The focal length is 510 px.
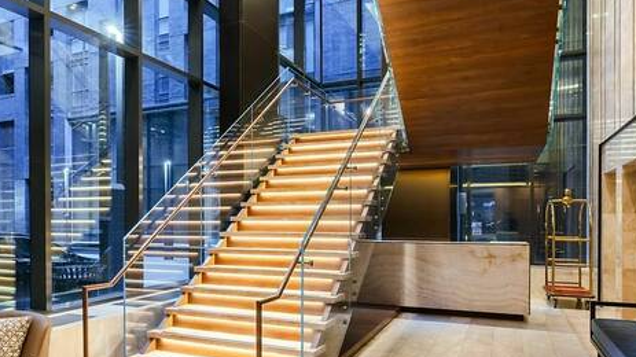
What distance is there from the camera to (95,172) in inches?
232

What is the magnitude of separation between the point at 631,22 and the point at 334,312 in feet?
17.7

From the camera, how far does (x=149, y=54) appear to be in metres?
6.73

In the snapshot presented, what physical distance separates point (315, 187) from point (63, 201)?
10.6 feet

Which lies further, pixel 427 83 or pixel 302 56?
pixel 302 56

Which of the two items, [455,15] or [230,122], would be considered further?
[230,122]

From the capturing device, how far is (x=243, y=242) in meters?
6.29

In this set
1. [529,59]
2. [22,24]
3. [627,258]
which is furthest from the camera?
[627,258]

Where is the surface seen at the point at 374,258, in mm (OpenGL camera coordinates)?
(875, -1289, -8132)

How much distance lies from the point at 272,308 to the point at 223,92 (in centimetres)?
453

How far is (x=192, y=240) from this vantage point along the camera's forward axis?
6043mm

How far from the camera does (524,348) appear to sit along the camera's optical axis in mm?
6098

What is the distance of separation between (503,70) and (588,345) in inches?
136

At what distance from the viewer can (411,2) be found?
5.41 metres

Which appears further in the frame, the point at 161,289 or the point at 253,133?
the point at 253,133

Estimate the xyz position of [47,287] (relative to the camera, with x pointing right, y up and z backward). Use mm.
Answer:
(-2821, -1135, -4980)

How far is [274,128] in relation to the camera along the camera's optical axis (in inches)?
324

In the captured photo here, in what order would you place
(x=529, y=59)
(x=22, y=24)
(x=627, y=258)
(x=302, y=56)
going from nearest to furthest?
1. (x=22, y=24)
2. (x=529, y=59)
3. (x=627, y=258)
4. (x=302, y=56)

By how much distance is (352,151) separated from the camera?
5997 mm

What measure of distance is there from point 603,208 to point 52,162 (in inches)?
322

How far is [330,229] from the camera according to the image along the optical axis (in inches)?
235

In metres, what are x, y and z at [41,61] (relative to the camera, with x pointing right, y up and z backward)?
(-2.85, 1.21, -5.08)

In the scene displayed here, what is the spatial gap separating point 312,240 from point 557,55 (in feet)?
11.9
